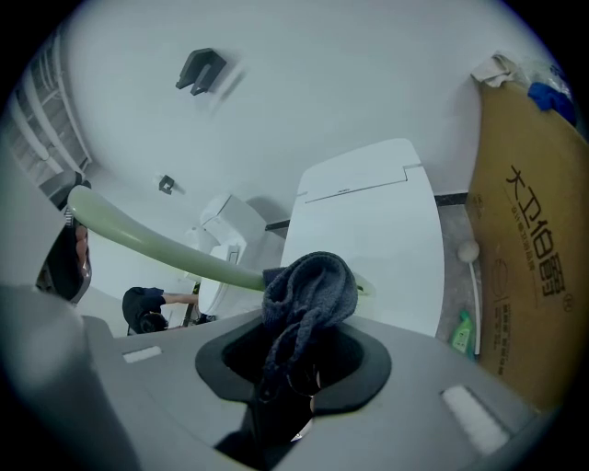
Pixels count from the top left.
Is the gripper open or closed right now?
It looks closed, or nearly so, around a dark cloth, though the jaws are mostly hidden.
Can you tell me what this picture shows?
A fisheye view from a gripper camera shows a dark cloth and a pale green handle in front of a white toilet in a bathroom, with a large cardboard box on the right and a person in dark clothes in the background.
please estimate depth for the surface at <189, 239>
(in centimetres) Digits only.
154.4
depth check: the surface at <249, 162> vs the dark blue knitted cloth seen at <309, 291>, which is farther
surface at <249, 162>
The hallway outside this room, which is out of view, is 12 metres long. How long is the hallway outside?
12 metres
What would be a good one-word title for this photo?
Bathroom
